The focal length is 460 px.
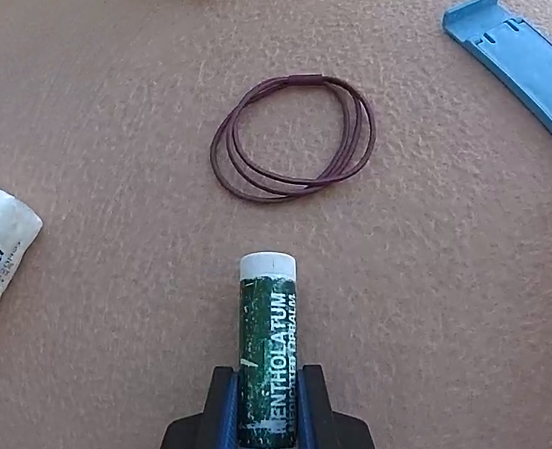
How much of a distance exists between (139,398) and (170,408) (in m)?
0.010

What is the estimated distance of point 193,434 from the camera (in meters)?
0.089

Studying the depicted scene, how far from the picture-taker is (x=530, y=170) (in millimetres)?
143

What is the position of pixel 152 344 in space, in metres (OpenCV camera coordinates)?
(-0.038, 0.037, 0.135)

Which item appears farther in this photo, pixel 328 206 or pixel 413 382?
pixel 328 206

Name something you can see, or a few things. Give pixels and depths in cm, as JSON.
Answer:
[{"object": "light blue plastic stand", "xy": [533, 73], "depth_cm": 15.5}, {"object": "lip balm", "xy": [268, 341], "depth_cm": 11.4}, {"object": "counter", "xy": [115, 58], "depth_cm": 18.7}]

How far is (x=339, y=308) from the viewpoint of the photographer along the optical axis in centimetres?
13.3

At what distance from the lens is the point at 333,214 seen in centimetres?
14.5

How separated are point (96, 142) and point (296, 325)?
108 mm

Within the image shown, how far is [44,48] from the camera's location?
200 mm

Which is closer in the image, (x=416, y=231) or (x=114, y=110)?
(x=416, y=231)

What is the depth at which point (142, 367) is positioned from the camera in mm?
132

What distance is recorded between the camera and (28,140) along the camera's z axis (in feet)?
0.575

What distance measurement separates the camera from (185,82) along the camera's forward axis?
0.574 feet

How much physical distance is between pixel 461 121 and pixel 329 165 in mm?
52

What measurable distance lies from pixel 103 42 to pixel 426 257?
6.65 inches

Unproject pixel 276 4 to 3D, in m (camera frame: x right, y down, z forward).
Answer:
(0.000, -0.098, 0.188)
